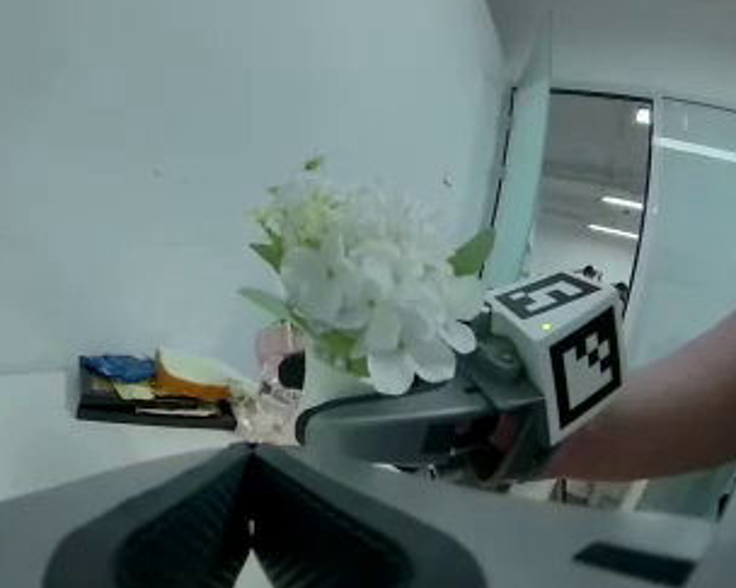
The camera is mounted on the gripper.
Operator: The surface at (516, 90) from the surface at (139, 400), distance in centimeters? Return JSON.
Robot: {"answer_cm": 262.4}
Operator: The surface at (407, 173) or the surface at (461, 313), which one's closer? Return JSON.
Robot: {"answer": "surface at (461, 313)"}
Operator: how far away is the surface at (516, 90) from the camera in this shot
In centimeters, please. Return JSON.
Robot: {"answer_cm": 220.1}
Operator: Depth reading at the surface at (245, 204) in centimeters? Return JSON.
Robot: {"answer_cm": 61.5}
